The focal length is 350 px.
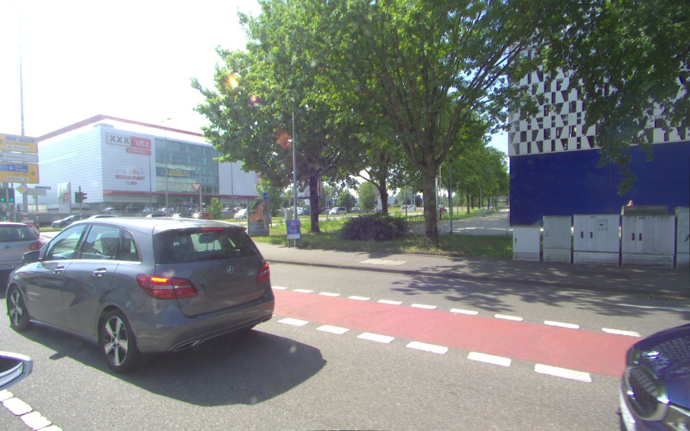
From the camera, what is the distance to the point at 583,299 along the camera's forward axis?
7.15 m

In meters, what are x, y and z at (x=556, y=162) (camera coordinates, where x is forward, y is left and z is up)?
(23.56, -14.12, 3.85)

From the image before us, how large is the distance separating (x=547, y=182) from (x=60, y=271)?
26.2m

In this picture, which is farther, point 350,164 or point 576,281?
point 350,164

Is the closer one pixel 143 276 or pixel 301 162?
pixel 143 276

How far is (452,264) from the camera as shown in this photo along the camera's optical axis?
11247 mm

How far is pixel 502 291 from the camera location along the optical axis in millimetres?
7843

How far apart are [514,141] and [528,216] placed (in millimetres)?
5114

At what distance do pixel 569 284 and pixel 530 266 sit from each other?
2312 millimetres

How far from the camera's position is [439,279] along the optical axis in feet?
31.1

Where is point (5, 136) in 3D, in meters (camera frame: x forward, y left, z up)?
(21.14, 20.33, 4.94)

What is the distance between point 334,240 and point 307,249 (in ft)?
7.27

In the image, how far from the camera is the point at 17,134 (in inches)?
848

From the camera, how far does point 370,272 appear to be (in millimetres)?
10745

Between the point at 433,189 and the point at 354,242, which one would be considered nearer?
the point at 433,189

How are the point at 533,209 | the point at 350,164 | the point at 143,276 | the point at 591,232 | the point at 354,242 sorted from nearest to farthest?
the point at 143,276, the point at 591,232, the point at 354,242, the point at 350,164, the point at 533,209

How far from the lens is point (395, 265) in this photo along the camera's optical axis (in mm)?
11445

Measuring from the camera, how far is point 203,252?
3978mm

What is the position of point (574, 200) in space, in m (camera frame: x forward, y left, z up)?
(23.09, -15.01, 1.33)

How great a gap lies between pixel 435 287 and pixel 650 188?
20799 millimetres

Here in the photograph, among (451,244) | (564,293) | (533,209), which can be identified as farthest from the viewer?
(533,209)

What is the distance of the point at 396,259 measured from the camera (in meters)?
12.6

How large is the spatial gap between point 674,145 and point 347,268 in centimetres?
2177
